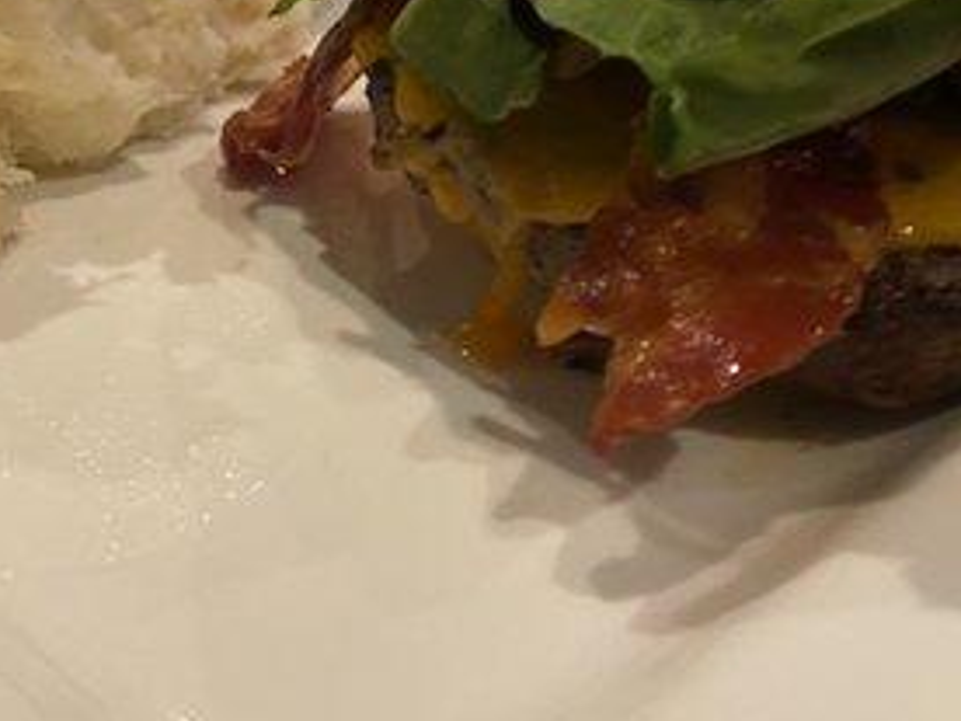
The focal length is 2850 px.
check: width of the crispy bacon at column 719, row 280 < 5 centimetres? Reply YES or NO.
Answer: YES
From the camera, how far is the melted cheddar cheese at column 910, row 161 in centimeters? Tell me briefly.
Answer: Looks like 31.5 centimetres.
